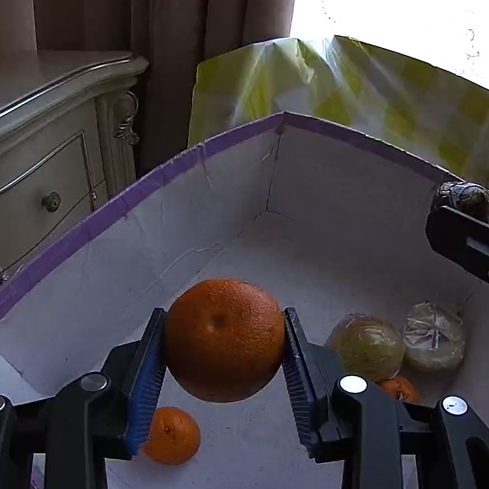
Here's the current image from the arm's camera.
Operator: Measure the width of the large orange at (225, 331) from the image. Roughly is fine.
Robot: 4 cm
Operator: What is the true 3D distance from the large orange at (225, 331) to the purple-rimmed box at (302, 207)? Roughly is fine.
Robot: 27 cm
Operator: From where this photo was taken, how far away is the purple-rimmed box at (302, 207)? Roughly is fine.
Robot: 35 cm
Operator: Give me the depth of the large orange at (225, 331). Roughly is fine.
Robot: 10 cm
